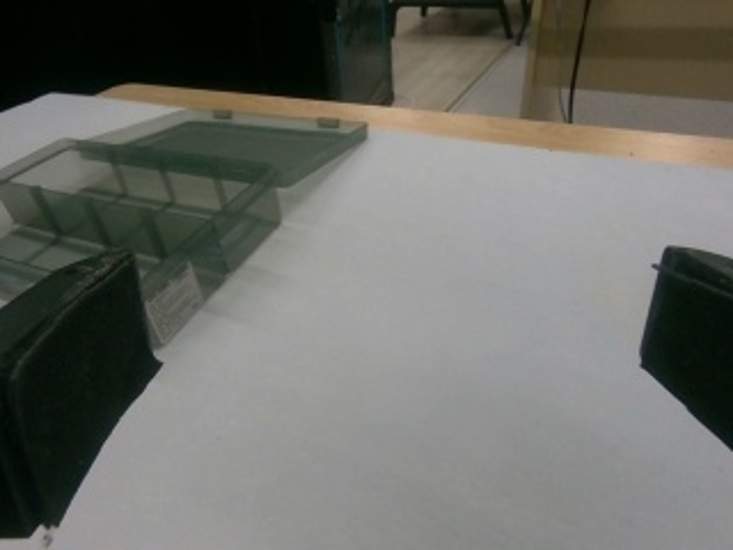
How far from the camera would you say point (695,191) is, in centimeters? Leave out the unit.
32.2
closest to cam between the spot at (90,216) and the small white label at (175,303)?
small white label
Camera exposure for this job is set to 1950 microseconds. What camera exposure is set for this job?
1950 microseconds
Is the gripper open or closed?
The gripper is open.
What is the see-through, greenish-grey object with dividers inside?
A plastic compartment box
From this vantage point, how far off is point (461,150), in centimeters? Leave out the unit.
40.1
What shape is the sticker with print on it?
Rectangular
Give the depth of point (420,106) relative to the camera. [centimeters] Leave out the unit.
238.9
